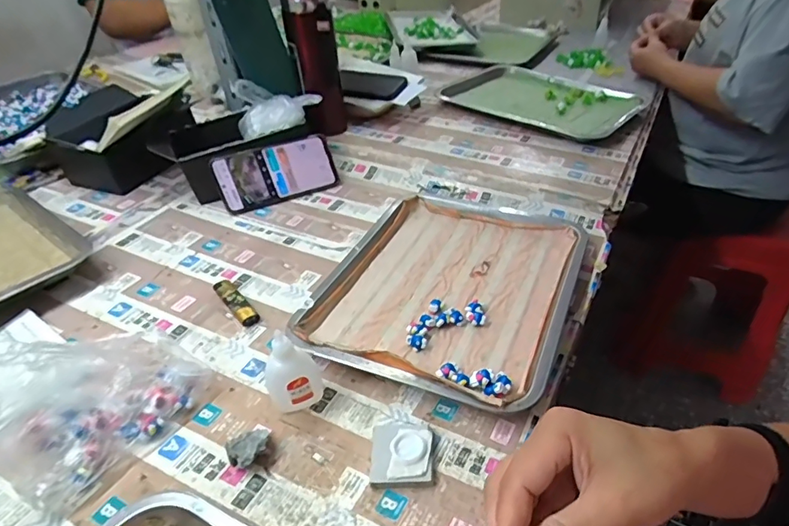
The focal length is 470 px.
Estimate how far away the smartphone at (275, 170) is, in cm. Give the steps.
Edge pixels: (218, 187), (332, 156)
Real size parallel to the image plane ≈ 17.2 cm
Apparent size = sqrt((332 - 218)^2 + (187 - 156)^2) = 118 px
Depth = focal length * real size / apparent size = 470 * 17.2 / 118 = 68.5 cm
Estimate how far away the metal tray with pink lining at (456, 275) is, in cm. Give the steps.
Edge pixels: (290, 318), (540, 398)
Real size parallel to the image plane ≈ 30.6 cm
Apparent size = sqrt((540 - 290)^2 + (398 - 318)^2) = 262 px
Depth = focal length * real size / apparent size = 470 * 30.6 / 262 = 54.9 cm
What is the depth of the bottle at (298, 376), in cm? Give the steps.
Edge pixels: (283, 333), (283, 412)
Real size parallel to the image plane ≈ 7.0 cm
Apparent size = 412 - 333 = 79 px
Depth = focal length * real size / apparent size = 470 * 7.0 / 79 = 41.6 cm
